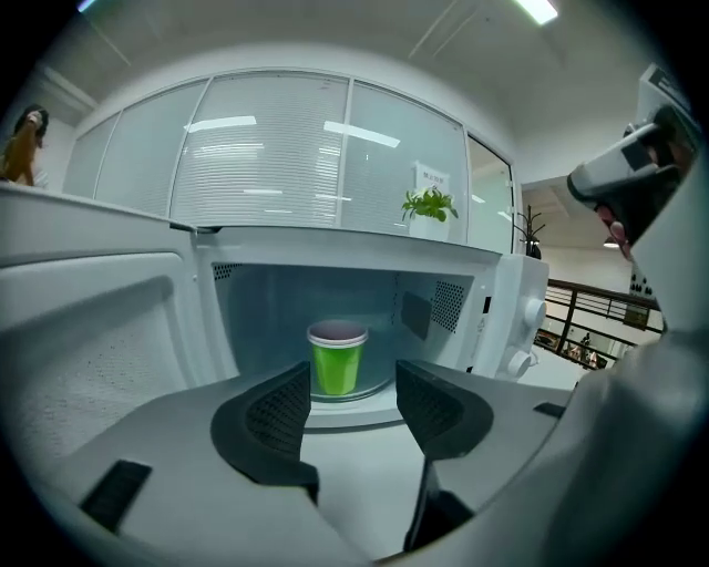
What depth does the camera see the spot at [453, 193] at in cm? Reply in plain English.
Depth: 118.6 cm.
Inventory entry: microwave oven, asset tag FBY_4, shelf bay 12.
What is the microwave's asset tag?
FBY_4
Does the green cup located at [336, 358] fall at a range of less than 8 cm from the camera?
no
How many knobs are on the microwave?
There are two knobs on the microwave.
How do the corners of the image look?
The corners are dark, as is common with a fisheye lens.
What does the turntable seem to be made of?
It seems to be made of glass.
What's the distance to the spot at [447, 259] from the camera position in cm? Reply in plain English.
17.0 cm or so.
distance camera the spot at [474, 193]
(Unit: cm) Reply in plain English.
129.2 cm, roughly.
